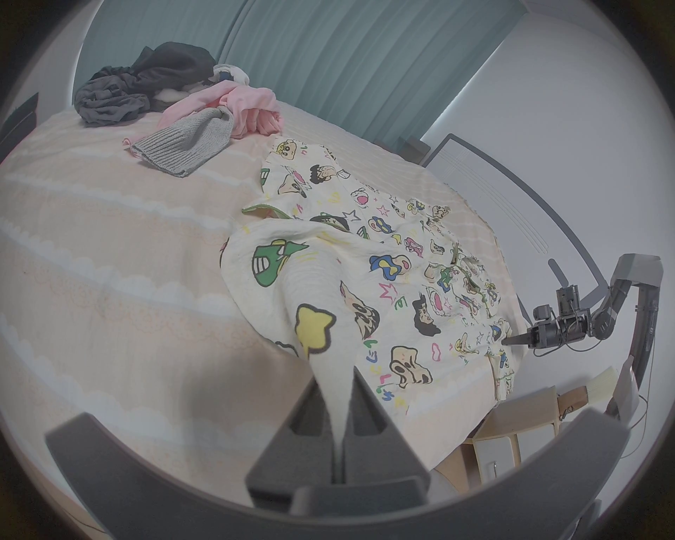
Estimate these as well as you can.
Order the surface at (x=486, y=243) and the surface at (x=269, y=338) by distance to the camera: which is closest?
=> the surface at (x=269, y=338)
Order the surface at (x=246, y=323) and the surface at (x=355, y=286) by distance to the camera: which is closest?
=> the surface at (x=246, y=323)
Order the surface at (x=226, y=359) and the surface at (x=430, y=415) by distance to the camera: which is closest?
=> the surface at (x=226, y=359)
Report the depth value at the surface at (x=347, y=201). A rough figure will do.
=> 11 inches
Between the surface at (x=430, y=415) and the surface at (x=226, y=359), what's the distance? A rough figure will do.
=> 7 inches
